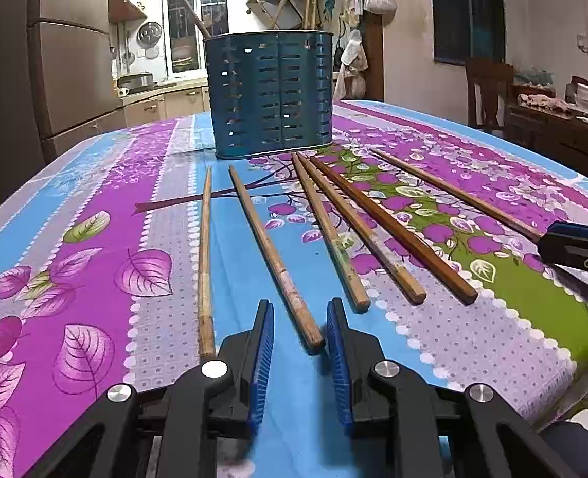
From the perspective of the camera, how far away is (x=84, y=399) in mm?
95

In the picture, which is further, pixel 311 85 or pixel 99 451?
pixel 311 85

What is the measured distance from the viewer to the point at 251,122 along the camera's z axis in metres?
0.331

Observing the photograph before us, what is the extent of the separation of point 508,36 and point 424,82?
1045 mm

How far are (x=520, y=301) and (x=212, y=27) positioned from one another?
391.3 centimetres

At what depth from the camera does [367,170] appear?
294 millimetres

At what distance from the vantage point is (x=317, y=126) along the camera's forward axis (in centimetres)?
35.7

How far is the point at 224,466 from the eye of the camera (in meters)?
0.079

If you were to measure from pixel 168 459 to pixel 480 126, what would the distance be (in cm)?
219.5

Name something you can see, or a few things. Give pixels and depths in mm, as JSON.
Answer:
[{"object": "blue slotted holder", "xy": [269, 97], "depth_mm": 321}, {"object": "flowered tablecloth", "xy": [42, 236], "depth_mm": 214}]

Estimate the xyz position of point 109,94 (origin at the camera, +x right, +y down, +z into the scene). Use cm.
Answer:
(-75.6, -57.7, 103.4)

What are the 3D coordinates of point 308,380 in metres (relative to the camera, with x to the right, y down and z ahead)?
(0.005, 0.052, 0.108)

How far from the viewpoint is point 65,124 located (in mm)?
719

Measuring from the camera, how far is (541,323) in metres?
0.114

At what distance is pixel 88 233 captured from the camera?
214mm

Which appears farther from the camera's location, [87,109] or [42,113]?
[87,109]

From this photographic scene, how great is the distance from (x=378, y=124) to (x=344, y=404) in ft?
1.622

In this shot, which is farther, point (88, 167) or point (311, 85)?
point (88, 167)
